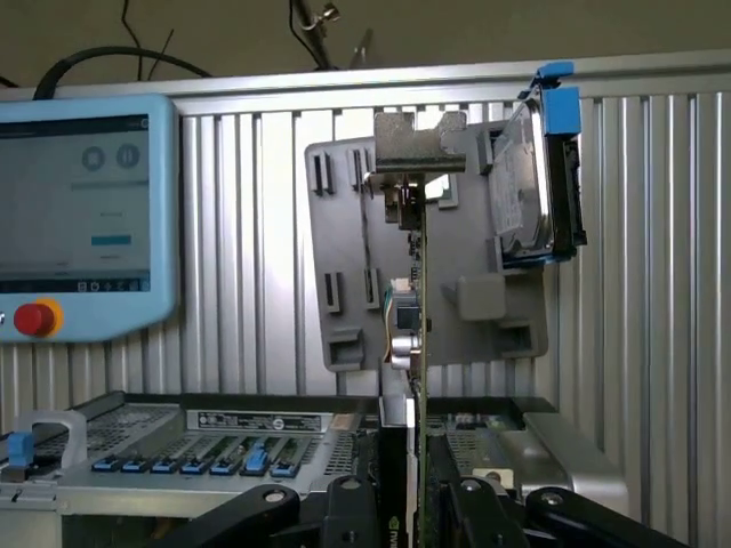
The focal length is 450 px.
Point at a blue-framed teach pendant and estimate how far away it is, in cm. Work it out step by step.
Pixel: (79, 217)
Edge pixels: (89, 99), (89, 340)
Span in the image = 340 − 99 = 241 px
Real span ≈ 22.4 cm
Distance from the camera = focal length × real span / span in the image = 450 × 22.4 / 241 = 41.8 cm
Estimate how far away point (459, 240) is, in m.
0.414
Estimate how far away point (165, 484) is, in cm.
27.7
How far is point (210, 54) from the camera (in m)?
1.328
